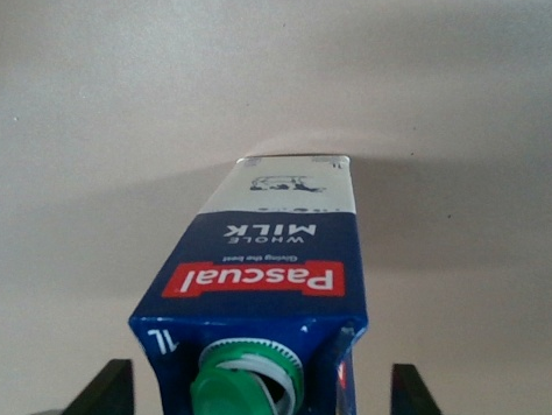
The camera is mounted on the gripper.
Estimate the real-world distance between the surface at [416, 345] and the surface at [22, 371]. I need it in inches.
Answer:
Looks like 13in.
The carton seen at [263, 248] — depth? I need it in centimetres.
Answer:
Looks like 16cm.
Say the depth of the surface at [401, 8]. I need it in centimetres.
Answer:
Roughly 27cm.
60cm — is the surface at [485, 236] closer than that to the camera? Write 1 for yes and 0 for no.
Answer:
1
